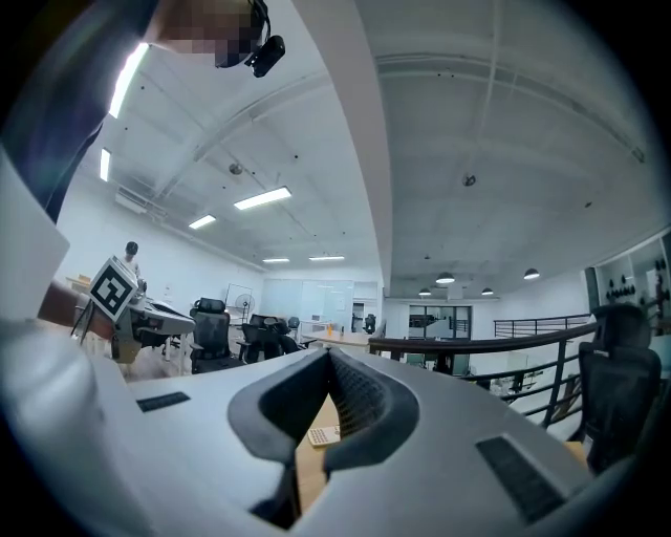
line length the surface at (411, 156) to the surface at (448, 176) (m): 0.83
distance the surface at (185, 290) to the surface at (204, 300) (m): 3.82
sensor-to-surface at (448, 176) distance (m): 2.19
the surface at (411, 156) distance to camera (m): 2.02
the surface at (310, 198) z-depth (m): 3.39
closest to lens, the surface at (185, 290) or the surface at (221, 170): surface at (221, 170)
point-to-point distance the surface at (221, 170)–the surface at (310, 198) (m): 2.01
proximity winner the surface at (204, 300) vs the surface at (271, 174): surface at (204, 300)
